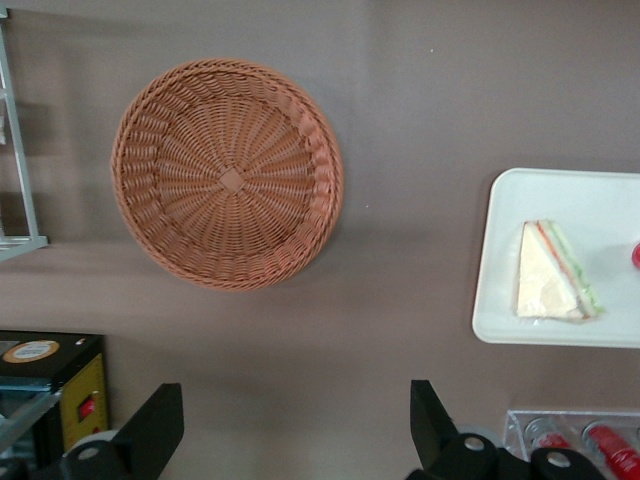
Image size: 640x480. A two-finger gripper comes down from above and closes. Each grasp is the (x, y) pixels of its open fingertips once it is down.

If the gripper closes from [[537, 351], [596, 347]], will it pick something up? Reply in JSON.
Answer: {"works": false, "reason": "misses"}

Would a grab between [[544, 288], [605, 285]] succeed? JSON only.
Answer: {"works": true}

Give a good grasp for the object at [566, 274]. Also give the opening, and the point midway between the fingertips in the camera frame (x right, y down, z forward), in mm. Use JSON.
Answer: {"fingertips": [[551, 319], [593, 281]], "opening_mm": 72, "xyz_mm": [327, 72, 505]}

